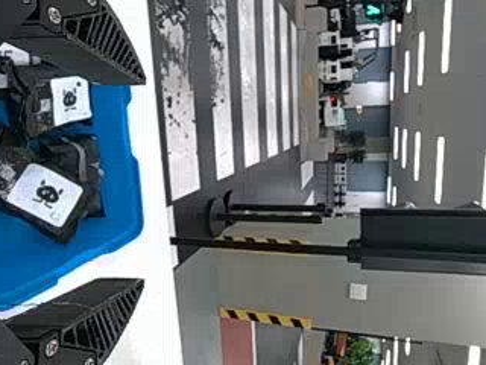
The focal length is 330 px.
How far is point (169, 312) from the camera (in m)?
0.72
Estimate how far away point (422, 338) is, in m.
2.42
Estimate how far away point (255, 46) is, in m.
3.80
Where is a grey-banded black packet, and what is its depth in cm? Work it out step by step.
Location: (37, 193)
Endpoints: (22, 218), (50, 166)
Size in pixels = sqrt((50 - 22)^2 + (218 - 166)^2) = 59 px
True size ≈ 6.7 cm
Depth = focal length * true size / size in pixels = 330 * 6.7 / 59 = 37.5 cm
